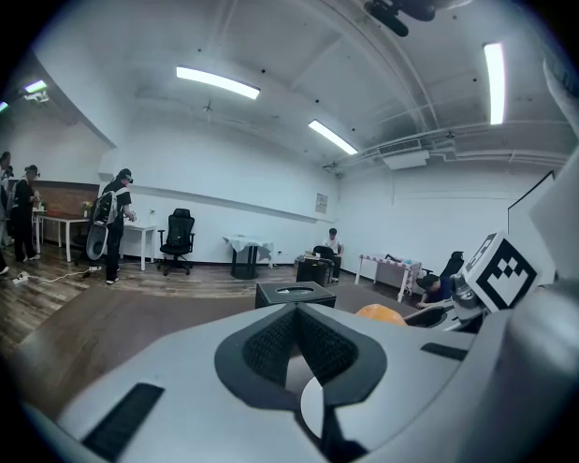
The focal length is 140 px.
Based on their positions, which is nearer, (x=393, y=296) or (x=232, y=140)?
(x=393, y=296)

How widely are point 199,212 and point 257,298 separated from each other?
10.215ft

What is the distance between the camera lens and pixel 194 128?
8.126ft

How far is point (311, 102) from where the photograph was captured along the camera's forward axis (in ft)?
7.207

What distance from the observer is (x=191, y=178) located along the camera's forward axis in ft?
8.641

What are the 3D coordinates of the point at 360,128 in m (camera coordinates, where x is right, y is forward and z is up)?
(1.610, 2.628, 2.376)

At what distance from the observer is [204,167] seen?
274.0 cm

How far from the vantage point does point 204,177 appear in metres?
2.769

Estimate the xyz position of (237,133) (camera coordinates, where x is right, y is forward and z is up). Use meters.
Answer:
(-1.291, 2.971, 2.395)

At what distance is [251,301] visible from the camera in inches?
19.63

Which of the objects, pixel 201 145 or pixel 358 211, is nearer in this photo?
pixel 201 145

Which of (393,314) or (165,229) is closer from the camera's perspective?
(393,314)

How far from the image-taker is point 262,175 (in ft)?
11.199

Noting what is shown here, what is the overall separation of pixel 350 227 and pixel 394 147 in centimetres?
254.3

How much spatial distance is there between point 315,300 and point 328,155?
440.2 centimetres

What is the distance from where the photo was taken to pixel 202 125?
255.9cm

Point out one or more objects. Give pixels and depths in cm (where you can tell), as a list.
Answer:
- food (380, 313): 16.3 cm
- plate (312, 409)

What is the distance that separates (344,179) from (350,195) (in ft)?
2.274
